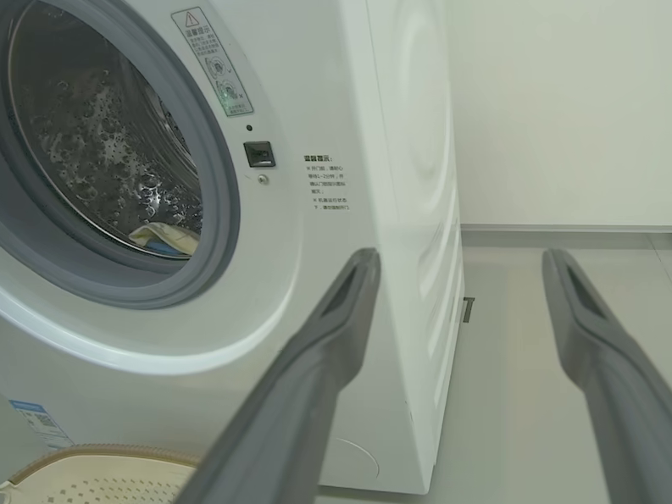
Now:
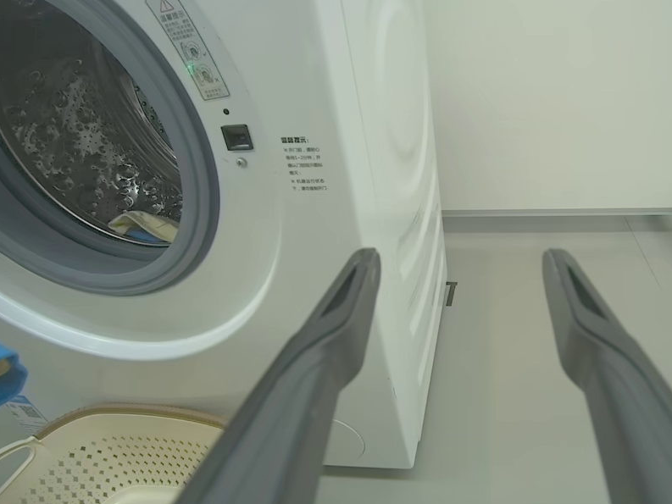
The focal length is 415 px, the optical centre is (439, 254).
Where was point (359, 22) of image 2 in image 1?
[386, 38]
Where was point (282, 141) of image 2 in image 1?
[305, 159]
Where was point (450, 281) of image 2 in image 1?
[467, 297]
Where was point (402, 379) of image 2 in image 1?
[418, 400]
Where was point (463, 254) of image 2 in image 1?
[482, 269]
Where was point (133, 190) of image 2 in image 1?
[155, 199]
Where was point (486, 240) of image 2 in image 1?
[505, 254]
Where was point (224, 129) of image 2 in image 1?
[247, 145]
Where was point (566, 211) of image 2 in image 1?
[587, 227]
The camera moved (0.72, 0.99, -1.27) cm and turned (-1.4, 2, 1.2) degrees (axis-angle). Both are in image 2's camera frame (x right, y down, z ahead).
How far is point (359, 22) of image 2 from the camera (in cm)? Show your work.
In image 1: (386, 38)
Lens distortion: small
Corrected for the turn = (386, 38) rotated by (1.4, -2, -1.2) degrees = (366, 25)
Disparity in x = 366 - 359 = 7 px, too small to triangulate
Depth by eye ~ 34.7 cm
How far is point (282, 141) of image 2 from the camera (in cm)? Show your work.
In image 1: (305, 159)
Lens distortion: small
Corrected for the turn = (305, 159) rotated by (1.4, -2, -1.2) degrees = (286, 150)
Disparity in y = 150 - 141 = 9 px, too small to triangulate
Depth by eye ~ 31.0 cm
